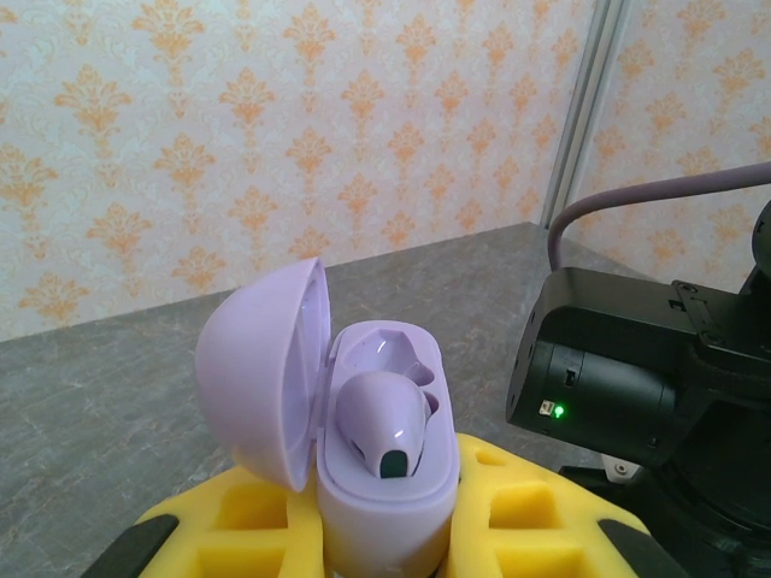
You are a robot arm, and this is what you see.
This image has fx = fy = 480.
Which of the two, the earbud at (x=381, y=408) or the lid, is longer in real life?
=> the lid
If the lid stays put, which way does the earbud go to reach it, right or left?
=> left
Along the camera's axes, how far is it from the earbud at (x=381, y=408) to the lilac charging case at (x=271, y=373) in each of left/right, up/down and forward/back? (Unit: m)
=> left by 0.014 m; up by 0.005 m; back by 0.003 m
